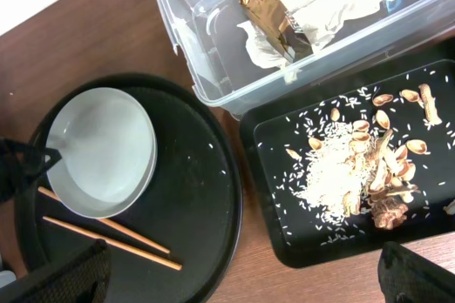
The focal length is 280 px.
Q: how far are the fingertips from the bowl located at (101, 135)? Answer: About 39.7 cm
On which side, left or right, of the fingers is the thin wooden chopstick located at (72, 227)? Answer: Left
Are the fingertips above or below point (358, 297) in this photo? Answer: Above
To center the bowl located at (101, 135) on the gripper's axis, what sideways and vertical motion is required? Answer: 21.6 cm left / 8.2 cm down
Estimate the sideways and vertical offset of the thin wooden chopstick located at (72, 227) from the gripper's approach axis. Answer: 25.8 cm left / 20.7 cm down
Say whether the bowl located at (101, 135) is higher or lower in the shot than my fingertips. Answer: Higher
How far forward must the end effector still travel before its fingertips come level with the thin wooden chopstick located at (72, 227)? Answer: About 26.2 cm
